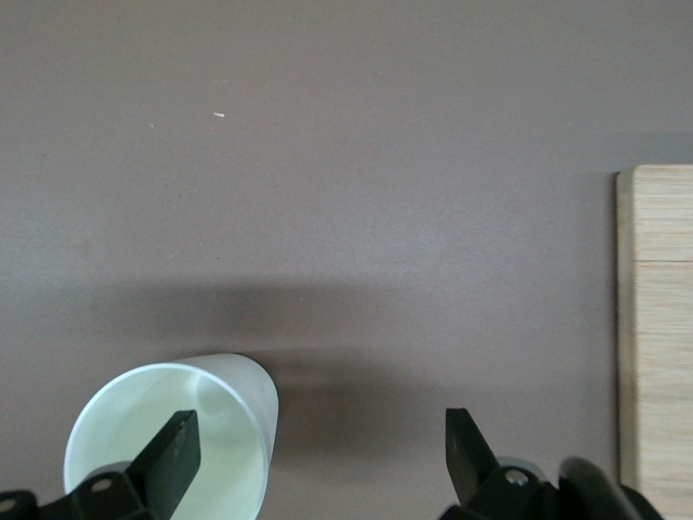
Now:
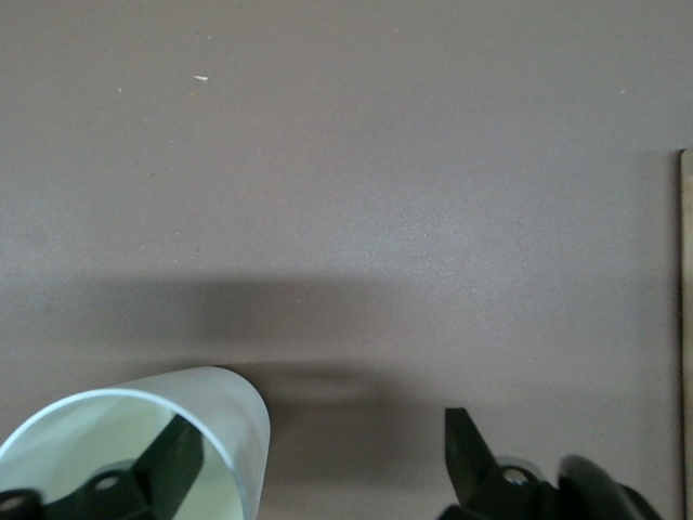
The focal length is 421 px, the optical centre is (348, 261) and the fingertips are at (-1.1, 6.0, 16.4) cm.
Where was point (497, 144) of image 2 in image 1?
[465, 168]
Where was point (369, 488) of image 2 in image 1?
[362, 456]
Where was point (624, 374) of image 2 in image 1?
[570, 358]
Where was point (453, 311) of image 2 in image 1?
[428, 307]
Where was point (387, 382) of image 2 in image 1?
[374, 366]
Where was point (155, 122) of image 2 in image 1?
[181, 152]
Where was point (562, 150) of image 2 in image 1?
[519, 172]
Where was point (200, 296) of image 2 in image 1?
[220, 296]
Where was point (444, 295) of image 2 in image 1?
[421, 293]
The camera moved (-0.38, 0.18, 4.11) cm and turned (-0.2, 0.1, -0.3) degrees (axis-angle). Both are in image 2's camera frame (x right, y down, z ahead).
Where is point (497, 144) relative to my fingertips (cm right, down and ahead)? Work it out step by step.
In image 1: (465, 168)
Lens distortion: small
With the camera's turn undone = (465, 168) rotated by (0.2, -0.1, 0.3) degrees = (465, 167)
Shift in x = 465 − 497 = -32 px
Pixels from centre = 465 − 348 = 117 px
Depth = (focal length × move right − pixels from centre × move ahead) / shift = (421 × (-0.38) − 117 × 4.11) / (-32) = (-159.98 − 480.87) / (-32) = -640.85 / (-32) = 20.0 cm
Right of the camera = (x − centre x) × depth / focal length = (497 − 348) × 20.0 / 421 = 7.1 cm
Down from the camera = (y − centre y) × depth / focal length = (144 − 261) × 20.0 / 421 = -5.6 cm
Offset = (right, down, depth) − fingertips = (7.1, -5.6, 20.0) − (-1.1, 6.0, 16.4) = (8.2, -11.6, 3.6) cm
Would the fingertips close on that exact spot? no
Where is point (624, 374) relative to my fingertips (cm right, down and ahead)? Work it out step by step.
In image 1: (570, 358)
Lens distortion: small
With the camera's turn undone = (570, 358) rotated by (0.2, -0.1, 0.3) degrees = (568, 358)
Shift in x = 568 − 624 = -56 px
Pixels from centre = 568 − 348 = 220 px
Depth = (focal length × move right − pixels from centre × move ahead) / shift = (421 × (-0.38) − 220 × 4.11) / (-56) = (-159.98 − 904.2) / (-56) = -1064.18 / (-56) = 19.0 cm
Right of the camera = (x − centre x) × depth / focal length = (624 − 348) × 19.0 / 421 = 12.5 cm
Down from the camera = (y − centre y) × depth / focal length = (374 − 261) × 19.0 / 421 = 5.1 cm
Offset = (right, down, depth) − fingertips = (12.5, 5.1, 19.0) − (-1.1, 6.0, 16.4) = (13.6, -0.9, 2.6) cm
Would the fingertips close on that exact spot? no
